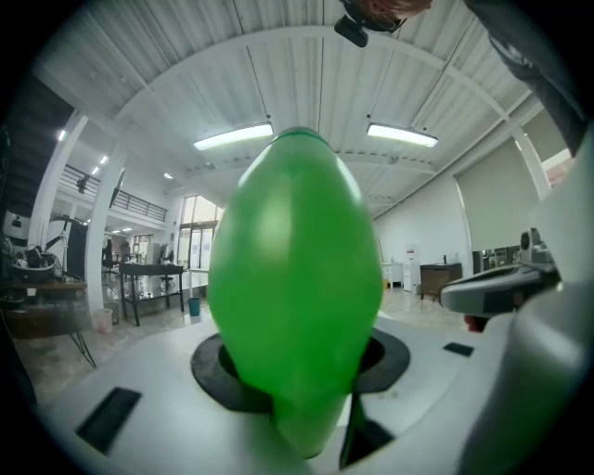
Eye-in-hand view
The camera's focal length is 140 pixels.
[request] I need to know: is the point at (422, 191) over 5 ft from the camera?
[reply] Yes.
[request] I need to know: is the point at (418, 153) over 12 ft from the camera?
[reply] No.
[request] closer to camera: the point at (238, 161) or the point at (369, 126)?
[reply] The point at (369, 126).
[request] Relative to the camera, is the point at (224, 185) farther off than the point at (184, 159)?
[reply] Yes.
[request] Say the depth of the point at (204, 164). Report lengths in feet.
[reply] Around 7.9 ft.
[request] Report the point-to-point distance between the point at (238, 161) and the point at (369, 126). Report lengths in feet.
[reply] Around 7.7 ft.
